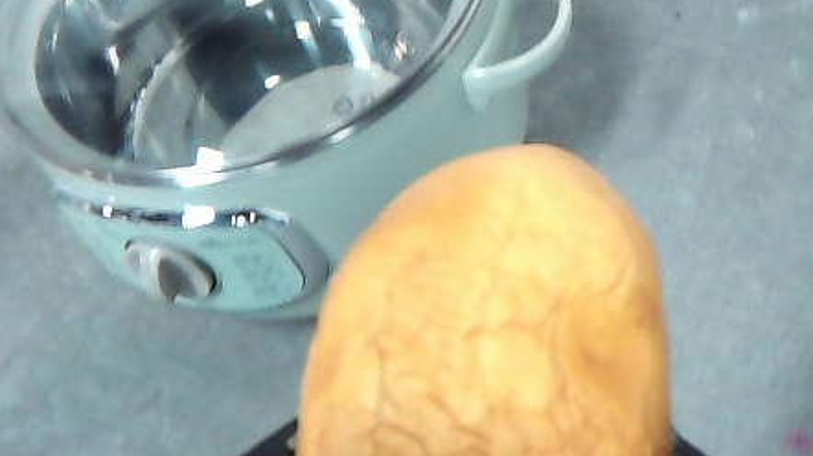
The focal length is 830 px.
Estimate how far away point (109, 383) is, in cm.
44.2
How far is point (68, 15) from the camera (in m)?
0.407
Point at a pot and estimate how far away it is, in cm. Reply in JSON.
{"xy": [243, 37], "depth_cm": 47.9}
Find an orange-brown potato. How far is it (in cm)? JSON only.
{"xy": [484, 455], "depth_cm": 9.0}
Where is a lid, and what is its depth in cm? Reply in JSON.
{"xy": [219, 6], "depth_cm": 46.5}
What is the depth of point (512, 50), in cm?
37.6
